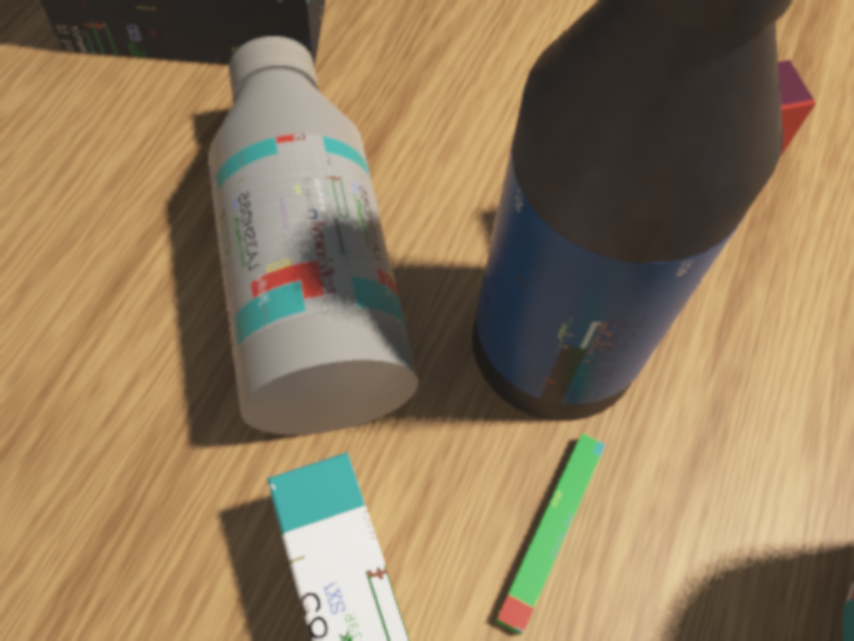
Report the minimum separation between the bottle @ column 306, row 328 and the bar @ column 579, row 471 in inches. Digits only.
2.0
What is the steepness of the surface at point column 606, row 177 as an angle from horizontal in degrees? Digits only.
65
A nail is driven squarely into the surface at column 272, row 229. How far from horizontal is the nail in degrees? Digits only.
72
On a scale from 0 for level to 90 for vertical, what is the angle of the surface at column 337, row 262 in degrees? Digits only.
19
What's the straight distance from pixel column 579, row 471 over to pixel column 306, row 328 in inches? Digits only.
3.8
